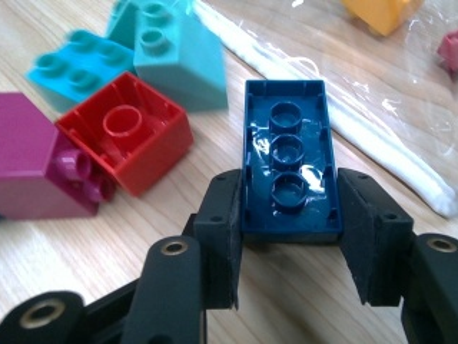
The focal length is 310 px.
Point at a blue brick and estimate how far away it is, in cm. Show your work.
Position in the image: (291, 214)
Opposite edges: (244, 161), (332, 161)
Apparent span = 332 − 244 = 88 px
True span ≈ 2.7 cm
Depth = focal length × true span / apparent span = 310 × 2.7 / 88 = 9.5 cm
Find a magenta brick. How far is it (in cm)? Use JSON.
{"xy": [29, 175], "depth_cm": 8.5}
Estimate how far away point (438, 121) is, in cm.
13.6
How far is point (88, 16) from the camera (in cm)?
16.6
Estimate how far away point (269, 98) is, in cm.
11.6
